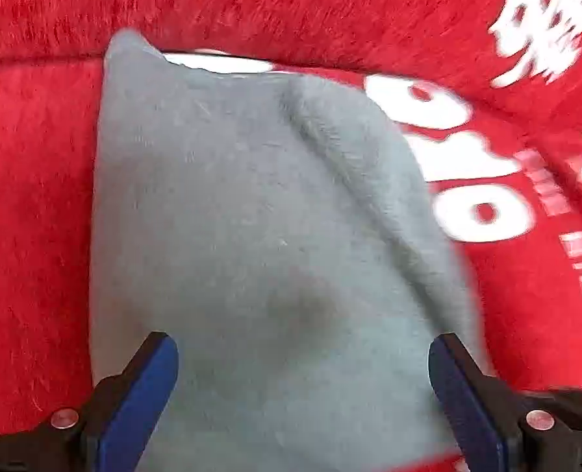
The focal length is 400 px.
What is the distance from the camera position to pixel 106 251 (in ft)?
0.64

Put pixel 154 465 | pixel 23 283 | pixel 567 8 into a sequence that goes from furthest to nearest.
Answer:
pixel 567 8 > pixel 23 283 > pixel 154 465

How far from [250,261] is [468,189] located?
235mm

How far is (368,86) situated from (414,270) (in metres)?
0.19

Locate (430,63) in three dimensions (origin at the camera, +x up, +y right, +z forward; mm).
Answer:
(166, 134, 347)

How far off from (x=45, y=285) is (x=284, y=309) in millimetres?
134

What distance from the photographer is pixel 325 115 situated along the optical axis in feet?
0.89

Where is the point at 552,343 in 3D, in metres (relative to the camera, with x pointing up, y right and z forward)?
(-0.096, 0.229, 0.291)

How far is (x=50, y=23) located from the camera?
0.757 feet

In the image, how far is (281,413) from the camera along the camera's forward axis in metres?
0.19

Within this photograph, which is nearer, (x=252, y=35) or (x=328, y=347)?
(x=328, y=347)

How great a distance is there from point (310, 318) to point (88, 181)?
0.16 meters

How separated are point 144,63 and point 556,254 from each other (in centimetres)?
42.8

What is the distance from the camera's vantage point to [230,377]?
18.6 cm

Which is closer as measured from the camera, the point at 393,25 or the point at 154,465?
the point at 154,465

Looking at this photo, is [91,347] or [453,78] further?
[453,78]

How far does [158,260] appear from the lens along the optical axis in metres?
0.20

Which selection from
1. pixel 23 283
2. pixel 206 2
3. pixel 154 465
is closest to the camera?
pixel 154 465

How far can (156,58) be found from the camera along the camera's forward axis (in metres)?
0.26

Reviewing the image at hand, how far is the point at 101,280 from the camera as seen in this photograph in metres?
0.19

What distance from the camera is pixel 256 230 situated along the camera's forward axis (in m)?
0.22

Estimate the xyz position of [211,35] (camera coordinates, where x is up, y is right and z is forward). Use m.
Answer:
(0.158, -0.064, 0.286)

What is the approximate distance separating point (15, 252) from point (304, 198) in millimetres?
179
